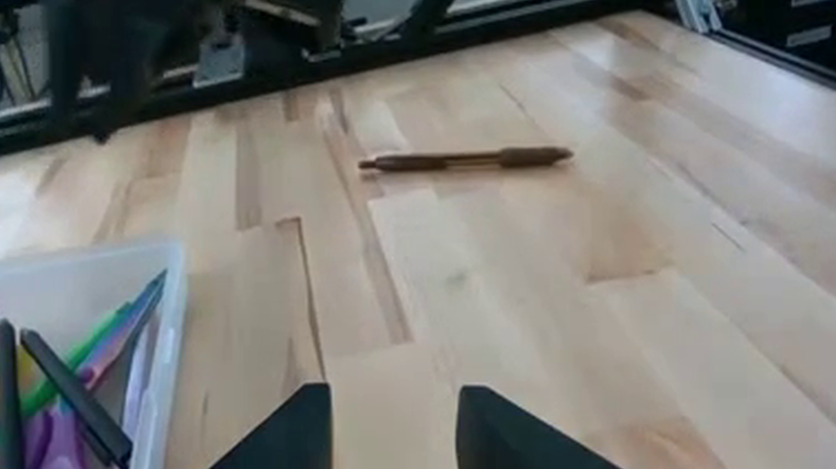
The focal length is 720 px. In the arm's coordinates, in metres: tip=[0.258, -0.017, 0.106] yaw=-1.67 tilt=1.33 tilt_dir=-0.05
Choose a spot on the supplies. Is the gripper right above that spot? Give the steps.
Supplies: at (5, 436)
Going straight down, the gripper lands: below the image
Offset right in the image ≈ -0.172 m
Offset up in the image ≈ 0.132 m
Image right, in the arm's axes = (cos(yaw), sin(yaw)) = (cos(-1.67), sin(-1.67)) = (-0.099, -0.995)
Image up, in the arm's axes = (-sin(yaw), cos(yaw)) = (0.995, -0.099)
Move = offset right × image right + offset up × image up = -0.172 × (-0.099, -0.995) + 0.132 × (0.995, -0.099) = (0.148, 0.158) m
Goal = tip + move = (0.258, -0.017) + (0.148, 0.158) = (0.406, 0.141) m
Distance to move = √(0.148² + 0.158²) = 0.216 m
Lined up (within 0.02 m)? 0.216 ≥ 0.02, so no
